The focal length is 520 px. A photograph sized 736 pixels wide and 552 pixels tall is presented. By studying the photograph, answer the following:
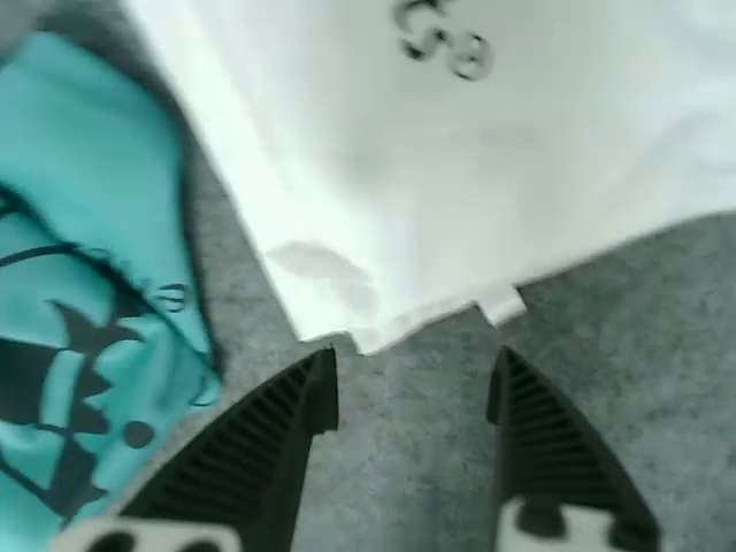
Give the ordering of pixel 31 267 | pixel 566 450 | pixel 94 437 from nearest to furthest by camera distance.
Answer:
pixel 566 450 < pixel 31 267 < pixel 94 437

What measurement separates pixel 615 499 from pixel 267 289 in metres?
0.137

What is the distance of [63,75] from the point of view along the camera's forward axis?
144mm

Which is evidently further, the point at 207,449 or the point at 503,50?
the point at 503,50

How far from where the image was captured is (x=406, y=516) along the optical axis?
239 millimetres

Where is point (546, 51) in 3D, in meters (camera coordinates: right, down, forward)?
(0.055, -0.068, 0.158)

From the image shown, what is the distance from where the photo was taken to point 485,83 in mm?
161

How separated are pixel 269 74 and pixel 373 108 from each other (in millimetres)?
33

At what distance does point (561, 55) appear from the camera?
0.519 ft

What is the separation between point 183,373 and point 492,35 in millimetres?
151

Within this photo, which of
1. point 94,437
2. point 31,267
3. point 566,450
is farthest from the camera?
point 94,437

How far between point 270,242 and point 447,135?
2.75 inches

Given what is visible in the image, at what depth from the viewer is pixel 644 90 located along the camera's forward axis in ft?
0.534

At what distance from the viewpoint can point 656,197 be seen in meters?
0.178

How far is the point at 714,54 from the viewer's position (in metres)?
0.158

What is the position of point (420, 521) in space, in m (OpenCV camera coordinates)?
(0.025, 0.113, 0.240)

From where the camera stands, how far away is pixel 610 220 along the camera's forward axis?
7.13 inches

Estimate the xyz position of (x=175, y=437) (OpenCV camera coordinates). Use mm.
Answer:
(-80, 67, 219)

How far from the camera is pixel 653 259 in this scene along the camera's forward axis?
0.616 feet

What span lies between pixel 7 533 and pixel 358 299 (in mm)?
157

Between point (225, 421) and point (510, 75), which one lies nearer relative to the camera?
point (225, 421)

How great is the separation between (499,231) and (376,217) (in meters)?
0.044

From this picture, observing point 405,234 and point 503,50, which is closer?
point 503,50
